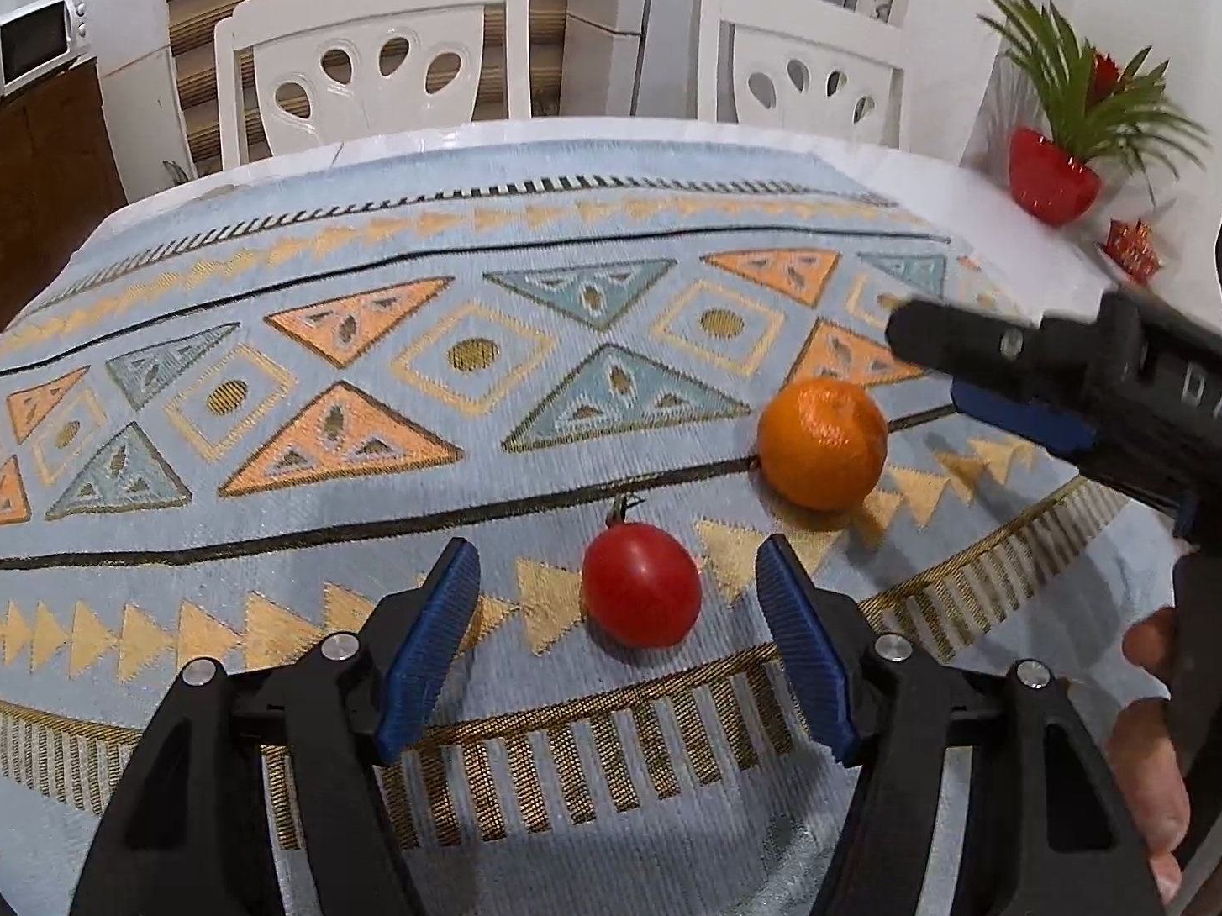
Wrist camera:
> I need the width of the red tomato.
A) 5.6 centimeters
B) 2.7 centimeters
B
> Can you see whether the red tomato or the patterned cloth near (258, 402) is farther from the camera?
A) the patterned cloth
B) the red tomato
A
